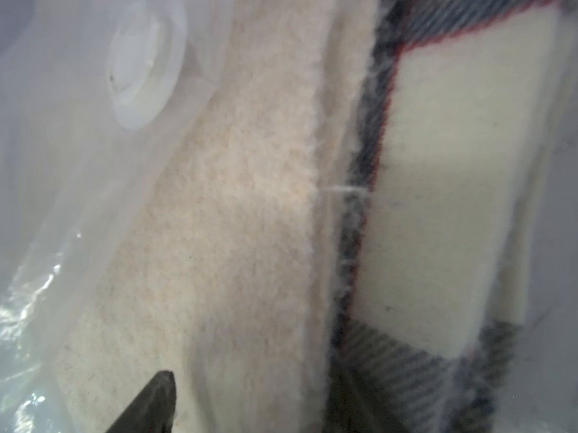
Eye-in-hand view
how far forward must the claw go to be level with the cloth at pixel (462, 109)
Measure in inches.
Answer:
approx. 0.5 inches
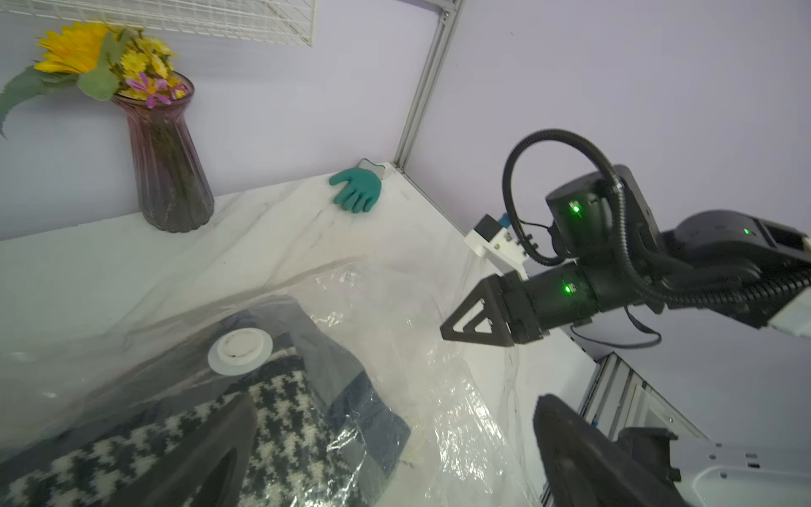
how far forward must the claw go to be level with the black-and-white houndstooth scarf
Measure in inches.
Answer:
approx. 2.5 inches
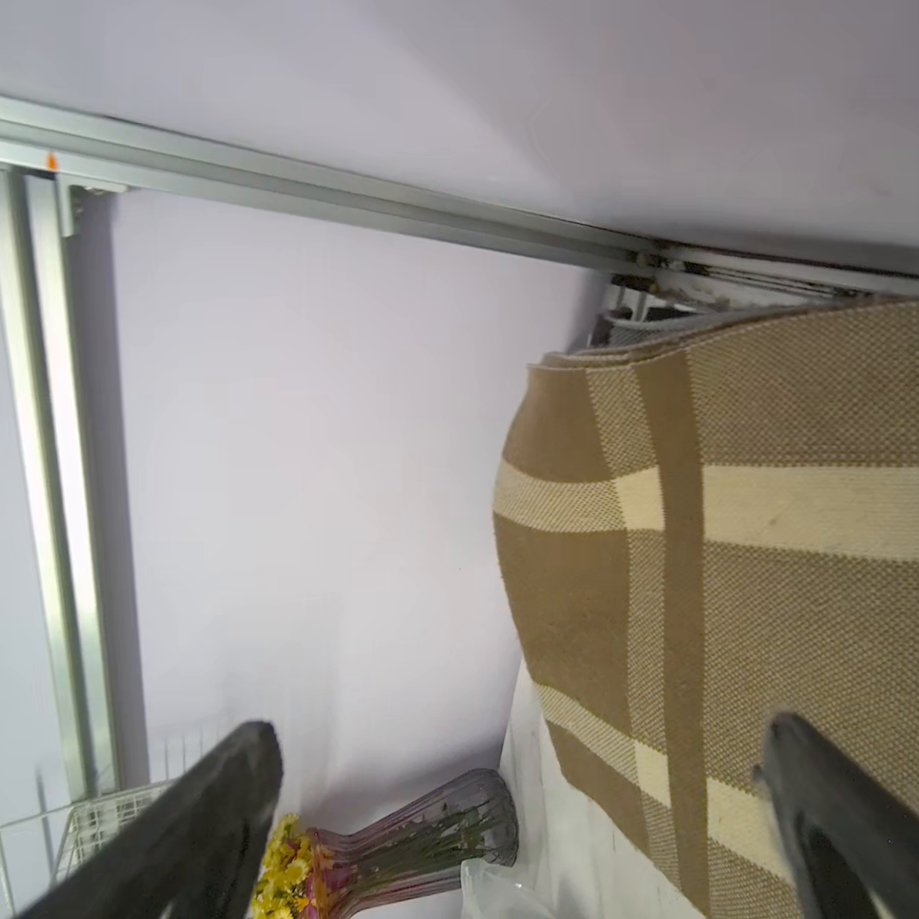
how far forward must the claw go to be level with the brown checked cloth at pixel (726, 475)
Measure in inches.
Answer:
approx. 5.4 inches
